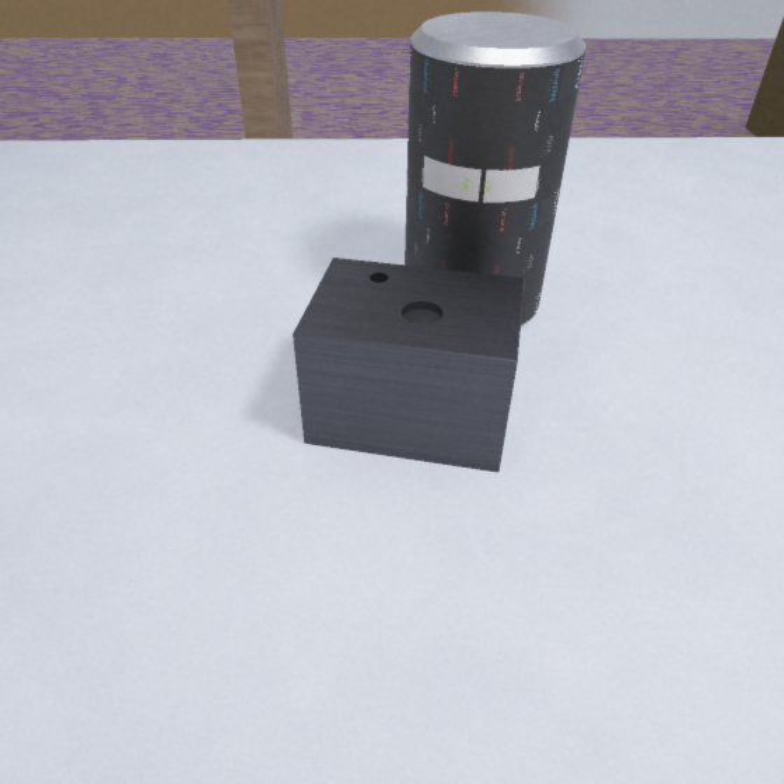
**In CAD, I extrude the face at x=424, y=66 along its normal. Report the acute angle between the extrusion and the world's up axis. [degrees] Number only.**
90

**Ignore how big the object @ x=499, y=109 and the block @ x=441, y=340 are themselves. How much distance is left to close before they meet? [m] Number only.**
0.026

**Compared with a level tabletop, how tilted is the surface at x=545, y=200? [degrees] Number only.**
89

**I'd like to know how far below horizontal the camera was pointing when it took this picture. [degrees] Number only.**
41

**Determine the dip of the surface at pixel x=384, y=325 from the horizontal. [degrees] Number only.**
0

